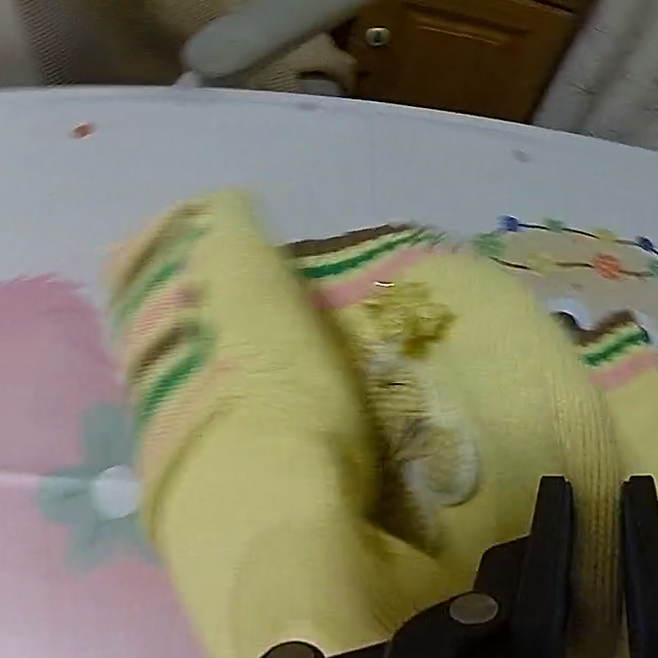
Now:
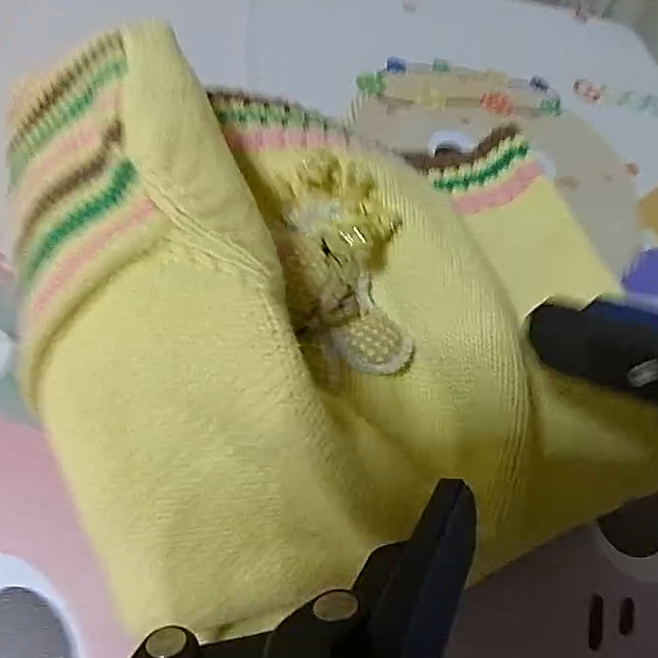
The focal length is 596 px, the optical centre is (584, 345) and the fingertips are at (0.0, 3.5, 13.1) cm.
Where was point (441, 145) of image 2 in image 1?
[554, 311]
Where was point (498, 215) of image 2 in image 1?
[609, 399]
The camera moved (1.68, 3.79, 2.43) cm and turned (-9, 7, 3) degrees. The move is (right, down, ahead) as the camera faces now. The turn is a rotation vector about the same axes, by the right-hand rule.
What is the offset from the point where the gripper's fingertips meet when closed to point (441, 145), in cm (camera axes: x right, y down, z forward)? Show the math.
Match in image 1: (554, 311)
Lens distortion: too large to triangulate
Estimated depth ≈ 29.1 cm
Right of the camera ≈ -7.5 cm
Down from the camera ≈ -10.4 cm
Offset = (right, down, depth) − fingertips = (-7.5, -10.4, 29.1) − (0.0, 3.5, 13.1) = (-7.5, -13.9, 16.0) cm
Between the fingers? no
